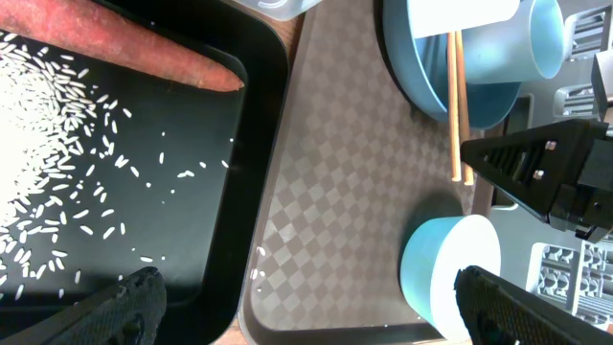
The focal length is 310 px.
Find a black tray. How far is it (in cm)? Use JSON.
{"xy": [203, 116], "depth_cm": 19.5}
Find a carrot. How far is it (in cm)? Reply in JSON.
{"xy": [78, 25], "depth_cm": 14.1}
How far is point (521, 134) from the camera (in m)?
0.211
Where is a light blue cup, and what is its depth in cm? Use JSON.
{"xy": [452, 243], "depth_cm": 27.5}
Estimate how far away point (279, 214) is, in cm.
22.9
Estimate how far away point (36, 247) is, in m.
0.153
